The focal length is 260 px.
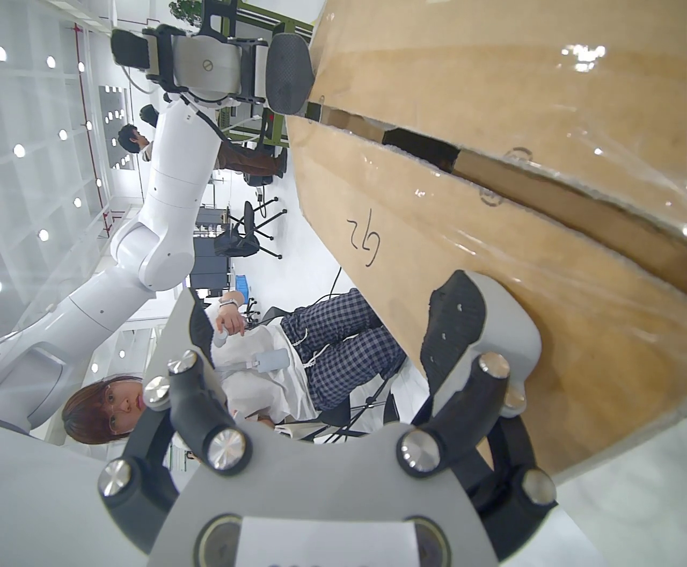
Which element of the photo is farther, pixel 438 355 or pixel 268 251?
pixel 268 251

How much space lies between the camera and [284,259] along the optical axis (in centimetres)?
308.3

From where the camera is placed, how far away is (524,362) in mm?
75

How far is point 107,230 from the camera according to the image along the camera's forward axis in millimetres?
5404

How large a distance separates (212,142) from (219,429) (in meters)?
0.41

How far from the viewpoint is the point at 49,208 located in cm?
404.6

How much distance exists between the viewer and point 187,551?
4.3 cm

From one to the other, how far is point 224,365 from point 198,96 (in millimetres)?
795

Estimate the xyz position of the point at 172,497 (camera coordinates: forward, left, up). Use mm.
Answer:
(60, 40, -56)

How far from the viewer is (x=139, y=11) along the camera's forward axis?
423.8 cm

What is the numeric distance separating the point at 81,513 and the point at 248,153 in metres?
2.77

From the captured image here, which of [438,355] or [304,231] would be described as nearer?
[438,355]

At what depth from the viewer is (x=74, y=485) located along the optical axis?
0.777 ft

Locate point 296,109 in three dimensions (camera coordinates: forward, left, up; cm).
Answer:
(22.0, 3.2, 14.6)

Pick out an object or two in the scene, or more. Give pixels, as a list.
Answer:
- box (482,81)

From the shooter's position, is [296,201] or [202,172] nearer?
[202,172]

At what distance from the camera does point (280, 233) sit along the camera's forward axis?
3.15 metres

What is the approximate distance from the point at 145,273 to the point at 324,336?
0.60 m
